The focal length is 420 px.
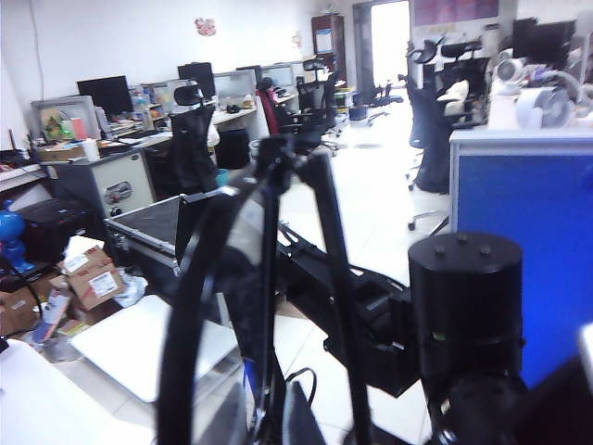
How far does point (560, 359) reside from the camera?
513 millimetres

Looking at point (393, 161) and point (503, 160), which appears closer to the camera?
point (503, 160)

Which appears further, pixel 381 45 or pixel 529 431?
pixel 381 45

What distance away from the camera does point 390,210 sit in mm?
3473

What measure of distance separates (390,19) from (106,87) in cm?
376.0

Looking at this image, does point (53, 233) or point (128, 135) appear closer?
point (53, 233)

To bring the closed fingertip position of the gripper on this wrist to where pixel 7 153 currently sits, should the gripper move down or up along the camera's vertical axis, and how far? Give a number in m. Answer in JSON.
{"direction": "up", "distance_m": 0.467}

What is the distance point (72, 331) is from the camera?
2139mm

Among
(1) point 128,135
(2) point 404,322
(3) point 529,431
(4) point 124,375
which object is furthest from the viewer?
(1) point 128,135

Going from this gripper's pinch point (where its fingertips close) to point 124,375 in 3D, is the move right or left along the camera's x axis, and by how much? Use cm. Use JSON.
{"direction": "left", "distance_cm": 74.3}

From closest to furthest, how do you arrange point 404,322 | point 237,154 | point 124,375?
point 404,322, point 124,375, point 237,154

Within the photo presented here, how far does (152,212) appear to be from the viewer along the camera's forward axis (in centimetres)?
263.5

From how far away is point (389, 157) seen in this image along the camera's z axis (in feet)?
16.44

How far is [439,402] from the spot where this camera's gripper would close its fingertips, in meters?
0.17

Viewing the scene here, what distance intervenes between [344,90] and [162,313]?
458.8 centimetres

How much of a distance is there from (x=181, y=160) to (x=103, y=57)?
4.053ft

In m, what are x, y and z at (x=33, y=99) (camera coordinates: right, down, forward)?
(-1.963, -0.889, 3.095)

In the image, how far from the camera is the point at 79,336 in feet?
6.87

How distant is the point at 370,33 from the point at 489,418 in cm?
615.6

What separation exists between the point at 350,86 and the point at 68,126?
3.90m

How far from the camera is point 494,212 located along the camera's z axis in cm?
47.8

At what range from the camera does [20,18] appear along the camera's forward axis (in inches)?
118.00

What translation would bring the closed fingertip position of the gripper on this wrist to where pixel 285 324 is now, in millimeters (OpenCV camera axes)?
(-76, 502, 2112)

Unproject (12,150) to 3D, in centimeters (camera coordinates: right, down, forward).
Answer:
(-186.7, -45.5, 272.6)

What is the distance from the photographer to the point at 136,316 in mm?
2191

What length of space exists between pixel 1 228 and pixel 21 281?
11.94 inches

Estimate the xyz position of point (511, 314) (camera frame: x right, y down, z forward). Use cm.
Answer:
(11.8, 5.3, 23.8)
